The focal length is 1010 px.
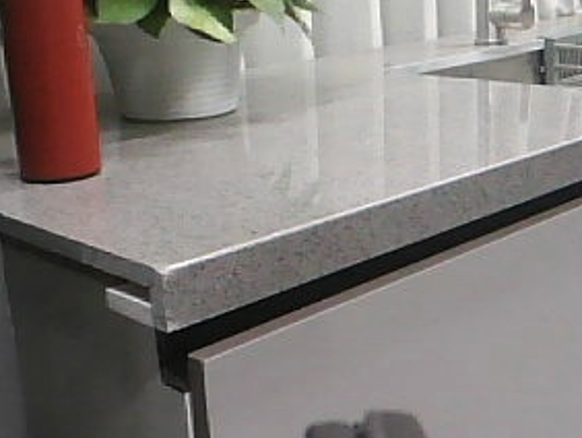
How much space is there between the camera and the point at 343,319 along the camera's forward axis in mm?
721

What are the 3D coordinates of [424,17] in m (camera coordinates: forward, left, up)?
(1.658, -0.220, 0.334)

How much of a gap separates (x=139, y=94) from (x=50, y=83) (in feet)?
0.874

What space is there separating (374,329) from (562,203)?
11.40 inches

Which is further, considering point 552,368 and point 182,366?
point 552,368

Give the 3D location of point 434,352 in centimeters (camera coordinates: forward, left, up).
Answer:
(80.3, -11.5, -10.7)

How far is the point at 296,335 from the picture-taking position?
27.20 inches

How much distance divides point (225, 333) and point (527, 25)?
1.030 metres

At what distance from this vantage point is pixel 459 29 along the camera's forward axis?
1722mm

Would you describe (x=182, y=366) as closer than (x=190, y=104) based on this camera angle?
Yes

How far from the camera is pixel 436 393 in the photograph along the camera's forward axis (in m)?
0.815

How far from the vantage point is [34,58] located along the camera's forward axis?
81.7 cm

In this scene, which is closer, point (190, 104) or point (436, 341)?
point (436, 341)

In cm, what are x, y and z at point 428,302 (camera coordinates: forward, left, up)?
(78.6, -10.8, -6.6)

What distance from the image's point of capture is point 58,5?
2.652 feet

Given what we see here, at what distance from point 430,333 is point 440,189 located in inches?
4.56

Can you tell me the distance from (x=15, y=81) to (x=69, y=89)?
0.042 meters

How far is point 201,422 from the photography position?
66.3 cm

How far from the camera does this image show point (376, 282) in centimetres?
74.9

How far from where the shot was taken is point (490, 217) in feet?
2.822

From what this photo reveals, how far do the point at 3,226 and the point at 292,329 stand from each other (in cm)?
23.5
